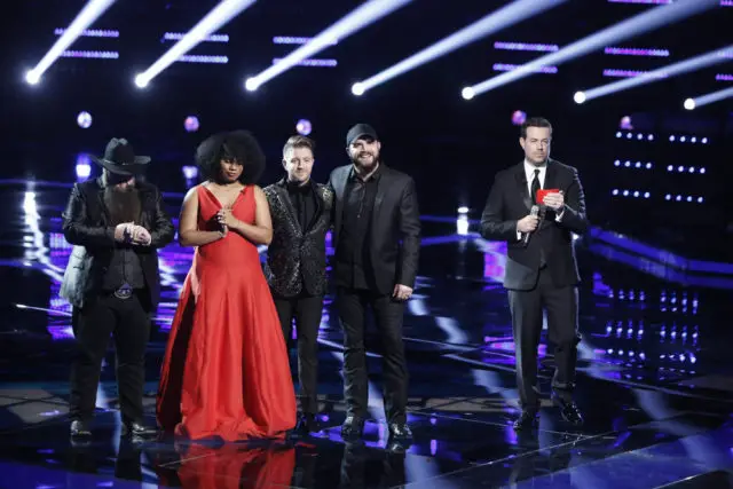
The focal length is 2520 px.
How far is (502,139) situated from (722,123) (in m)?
23.6

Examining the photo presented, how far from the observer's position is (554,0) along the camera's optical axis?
5544 centimetres

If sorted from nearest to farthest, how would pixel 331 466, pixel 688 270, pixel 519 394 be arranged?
pixel 331 466 → pixel 519 394 → pixel 688 270

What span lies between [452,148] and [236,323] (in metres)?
62.4

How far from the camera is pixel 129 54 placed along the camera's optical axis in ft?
214

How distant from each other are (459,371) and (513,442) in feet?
15.1

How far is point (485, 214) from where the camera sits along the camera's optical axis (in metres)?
15.9

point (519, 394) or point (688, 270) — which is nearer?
point (519, 394)

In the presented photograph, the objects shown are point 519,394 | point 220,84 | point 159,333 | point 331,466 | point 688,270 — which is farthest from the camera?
point 220,84

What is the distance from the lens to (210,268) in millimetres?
14617

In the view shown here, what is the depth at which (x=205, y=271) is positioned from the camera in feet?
48.0

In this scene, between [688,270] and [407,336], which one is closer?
[407,336]

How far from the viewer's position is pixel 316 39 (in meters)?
64.3

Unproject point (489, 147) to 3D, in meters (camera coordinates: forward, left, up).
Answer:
(75.31, -3.68, 2.91)

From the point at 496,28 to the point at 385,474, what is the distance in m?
48.3

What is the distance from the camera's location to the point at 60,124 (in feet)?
234

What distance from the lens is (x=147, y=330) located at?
14.6 m

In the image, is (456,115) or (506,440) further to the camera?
(456,115)

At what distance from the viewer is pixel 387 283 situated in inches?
584

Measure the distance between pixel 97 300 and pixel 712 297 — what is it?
52.5ft

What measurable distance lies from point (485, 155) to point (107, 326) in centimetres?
6009

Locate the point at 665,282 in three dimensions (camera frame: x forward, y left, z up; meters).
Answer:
(31.95, -3.79, -0.48)

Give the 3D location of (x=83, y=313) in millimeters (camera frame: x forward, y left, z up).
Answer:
(14398, 1618, -392)
